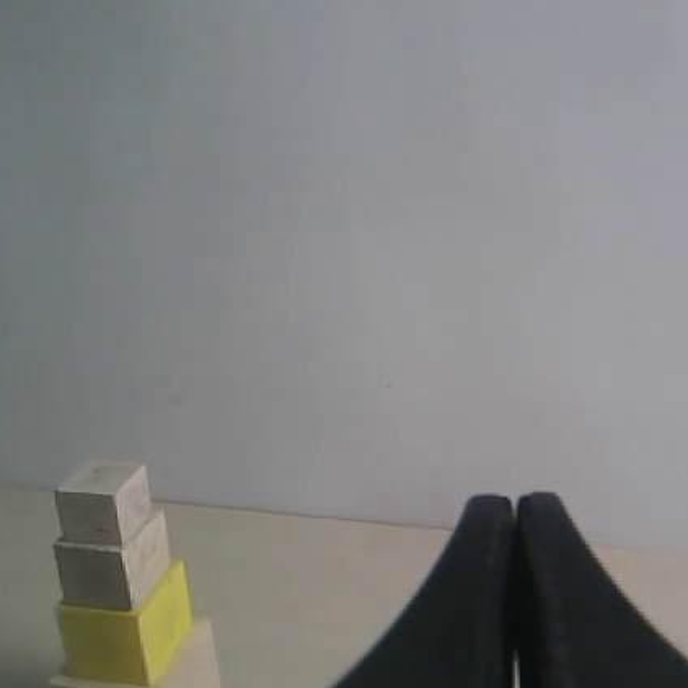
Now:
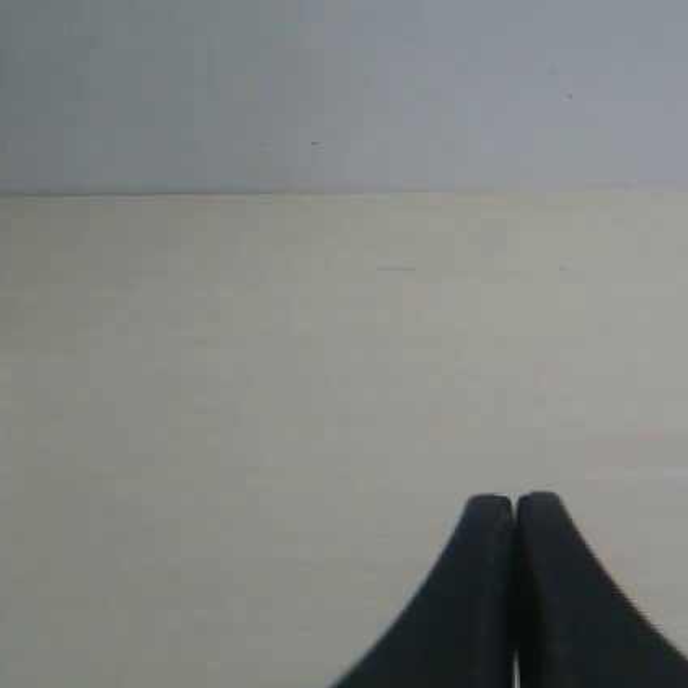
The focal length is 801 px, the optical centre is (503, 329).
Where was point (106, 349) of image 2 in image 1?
out of view
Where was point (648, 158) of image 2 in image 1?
out of view
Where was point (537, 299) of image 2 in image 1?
out of view
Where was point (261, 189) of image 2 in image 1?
[444, 530]
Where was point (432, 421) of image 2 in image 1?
out of view
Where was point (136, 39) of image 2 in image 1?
[369, 423]
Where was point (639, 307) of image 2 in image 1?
out of view
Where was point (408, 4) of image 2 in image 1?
[574, 416]
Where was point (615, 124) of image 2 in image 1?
out of view
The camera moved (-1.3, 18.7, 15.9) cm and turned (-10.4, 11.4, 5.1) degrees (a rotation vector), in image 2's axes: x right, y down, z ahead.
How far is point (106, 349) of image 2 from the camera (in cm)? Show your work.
In image 1: out of view, so can't triangulate
Depth ~ 48.3 cm
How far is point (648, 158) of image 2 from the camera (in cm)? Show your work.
In image 1: out of view, so can't triangulate
Depth ~ 67.9 cm
